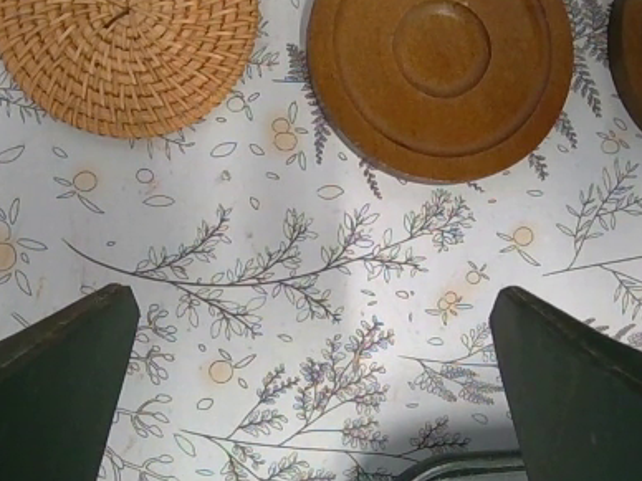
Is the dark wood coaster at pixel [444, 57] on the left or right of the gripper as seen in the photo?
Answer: Right, no doubt.
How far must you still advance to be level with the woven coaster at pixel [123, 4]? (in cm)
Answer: Looks like 13.6 cm.
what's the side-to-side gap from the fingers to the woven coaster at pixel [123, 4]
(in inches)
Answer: Best guess: 2.9 in to the left.
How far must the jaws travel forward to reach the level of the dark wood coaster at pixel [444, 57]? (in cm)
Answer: Still 13.5 cm.
